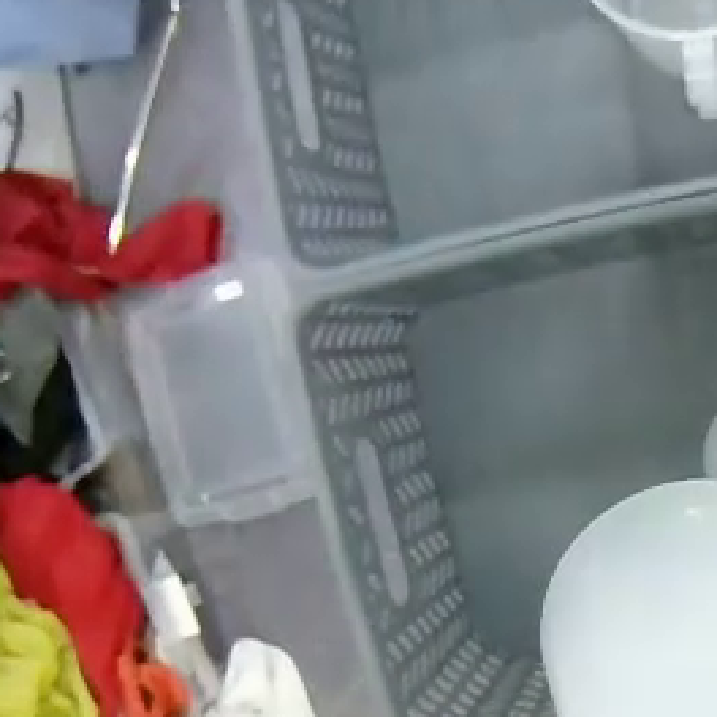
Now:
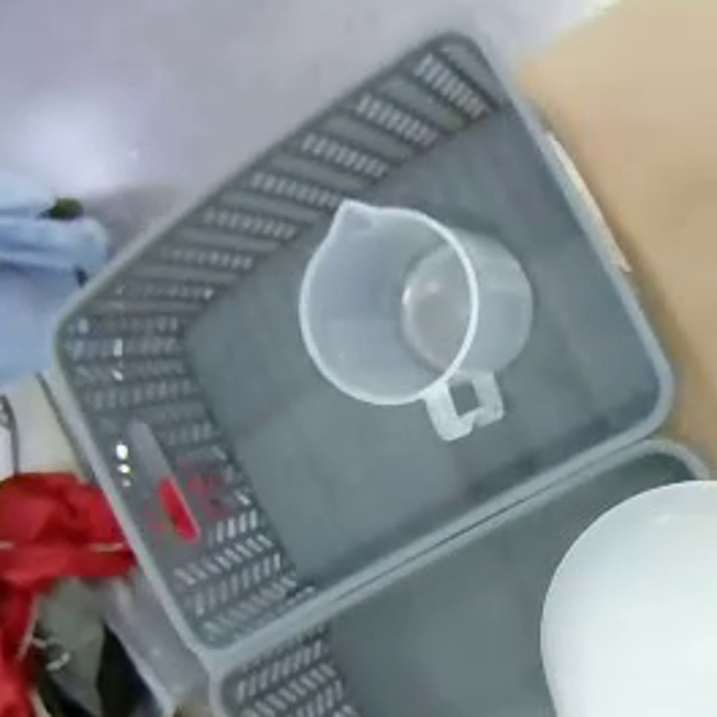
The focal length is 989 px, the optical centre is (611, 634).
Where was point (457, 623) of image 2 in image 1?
[580, 346]
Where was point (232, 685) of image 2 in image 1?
[311, 324]
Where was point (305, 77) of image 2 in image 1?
out of view
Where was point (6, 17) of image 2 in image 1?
out of view
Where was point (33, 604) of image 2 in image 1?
out of view
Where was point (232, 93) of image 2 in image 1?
out of view
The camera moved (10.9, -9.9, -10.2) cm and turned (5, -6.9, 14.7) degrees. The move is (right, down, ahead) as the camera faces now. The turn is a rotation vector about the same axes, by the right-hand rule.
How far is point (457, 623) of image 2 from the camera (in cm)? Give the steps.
In image 1: (580, 346)
Lens distortion: too large to triangulate
Depth ≈ 61.8 cm
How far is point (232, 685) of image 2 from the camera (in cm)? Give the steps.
In image 1: (311, 324)
Lens distortion: too large to triangulate
Depth ≈ 54.1 cm
